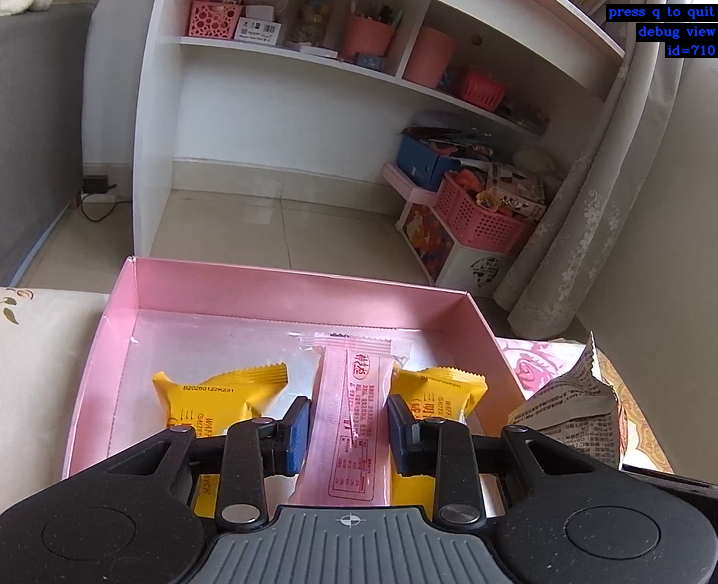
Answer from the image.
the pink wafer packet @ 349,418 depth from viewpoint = 13.1 cm
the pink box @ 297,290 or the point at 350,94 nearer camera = the pink box @ 297,290
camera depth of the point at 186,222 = 87.1 cm
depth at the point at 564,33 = 51.3 cm
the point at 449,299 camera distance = 29.0 cm
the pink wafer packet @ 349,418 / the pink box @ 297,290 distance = 13.9 cm
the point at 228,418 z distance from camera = 14.8 cm
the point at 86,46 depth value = 55.9 cm
